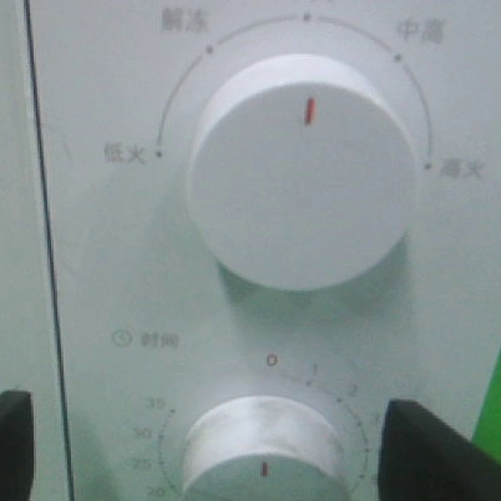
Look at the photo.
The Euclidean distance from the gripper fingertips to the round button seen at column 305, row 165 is 2.2 inches.
